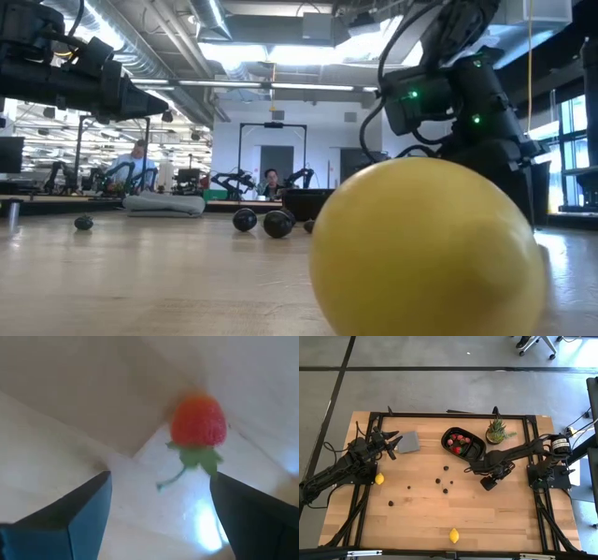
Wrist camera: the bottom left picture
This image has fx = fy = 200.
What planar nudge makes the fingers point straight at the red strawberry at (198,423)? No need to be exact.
0.01 m right, 0.03 m up
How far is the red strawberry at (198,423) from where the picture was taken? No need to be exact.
~0.09 m
